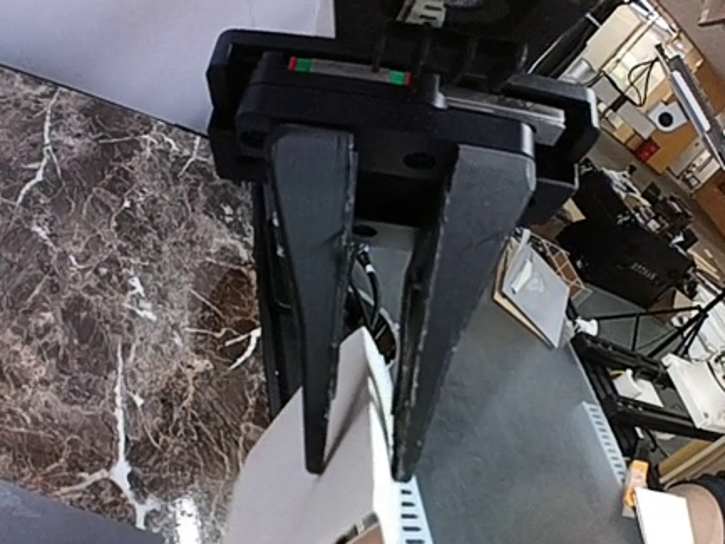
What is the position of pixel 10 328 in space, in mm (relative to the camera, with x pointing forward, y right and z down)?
(334, -235, 35)

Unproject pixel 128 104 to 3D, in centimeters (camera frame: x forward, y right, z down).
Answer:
(62.8, -27.8, -20.1)

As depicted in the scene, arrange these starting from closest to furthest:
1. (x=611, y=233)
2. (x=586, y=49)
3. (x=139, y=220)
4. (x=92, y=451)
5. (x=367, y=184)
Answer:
1. (x=367, y=184)
2. (x=92, y=451)
3. (x=139, y=220)
4. (x=586, y=49)
5. (x=611, y=233)

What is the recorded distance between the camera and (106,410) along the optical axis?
0.34 m

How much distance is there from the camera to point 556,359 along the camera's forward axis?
74.5 centimetres

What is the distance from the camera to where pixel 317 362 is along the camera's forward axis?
0.13 meters

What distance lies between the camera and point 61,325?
36.1 centimetres

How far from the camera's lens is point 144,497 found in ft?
1.03

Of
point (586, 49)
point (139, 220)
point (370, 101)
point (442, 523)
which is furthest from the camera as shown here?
point (586, 49)

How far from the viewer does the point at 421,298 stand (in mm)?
137

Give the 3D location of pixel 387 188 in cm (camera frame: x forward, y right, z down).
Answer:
(16.2, 0.7, -2.4)

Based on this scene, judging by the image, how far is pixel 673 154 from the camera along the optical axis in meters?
4.51

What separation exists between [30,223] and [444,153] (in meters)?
0.39

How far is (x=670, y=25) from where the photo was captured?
15.393 ft

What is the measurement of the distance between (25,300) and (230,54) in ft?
1.00

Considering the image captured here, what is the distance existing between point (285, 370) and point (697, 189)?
17.011 feet

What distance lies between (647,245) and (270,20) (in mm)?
3377

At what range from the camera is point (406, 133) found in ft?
0.45

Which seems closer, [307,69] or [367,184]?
[307,69]

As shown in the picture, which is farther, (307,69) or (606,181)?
(606,181)

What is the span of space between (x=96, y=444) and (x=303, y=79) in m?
0.28

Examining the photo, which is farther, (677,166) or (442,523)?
(677,166)

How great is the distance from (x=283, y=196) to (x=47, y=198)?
0.39 m
